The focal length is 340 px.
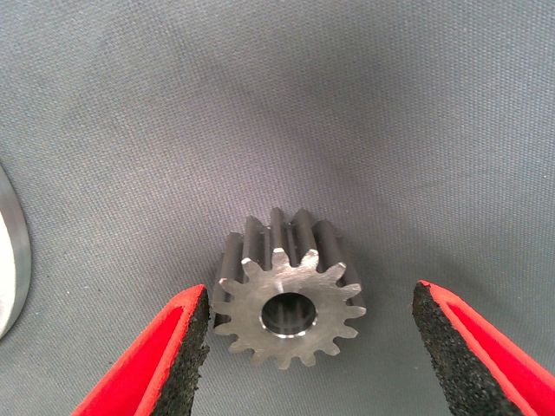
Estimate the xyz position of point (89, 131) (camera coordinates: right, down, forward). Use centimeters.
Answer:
(-5.2, -2.3, 9.0)

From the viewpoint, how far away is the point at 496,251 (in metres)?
0.114

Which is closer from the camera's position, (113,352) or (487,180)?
(487,180)

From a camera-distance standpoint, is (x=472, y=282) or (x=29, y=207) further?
(x=472, y=282)

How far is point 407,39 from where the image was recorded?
0.084 meters

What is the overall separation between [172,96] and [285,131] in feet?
0.103

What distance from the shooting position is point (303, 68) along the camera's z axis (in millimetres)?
86

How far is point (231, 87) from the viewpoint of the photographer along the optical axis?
8.7 cm

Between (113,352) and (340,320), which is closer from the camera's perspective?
(340,320)

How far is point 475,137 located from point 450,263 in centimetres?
4.4

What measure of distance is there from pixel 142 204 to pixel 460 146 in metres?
0.095

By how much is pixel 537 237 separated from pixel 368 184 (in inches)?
2.52

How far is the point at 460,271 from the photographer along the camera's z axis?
0.117m

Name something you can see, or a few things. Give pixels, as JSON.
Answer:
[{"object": "planetary gear", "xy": [290, 298]}]

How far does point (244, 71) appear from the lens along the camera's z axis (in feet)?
0.281

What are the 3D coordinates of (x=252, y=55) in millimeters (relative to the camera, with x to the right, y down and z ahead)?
(-7, -40, 84)

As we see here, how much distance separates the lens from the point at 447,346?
7.7cm

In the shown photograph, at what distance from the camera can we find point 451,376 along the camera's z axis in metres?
0.076
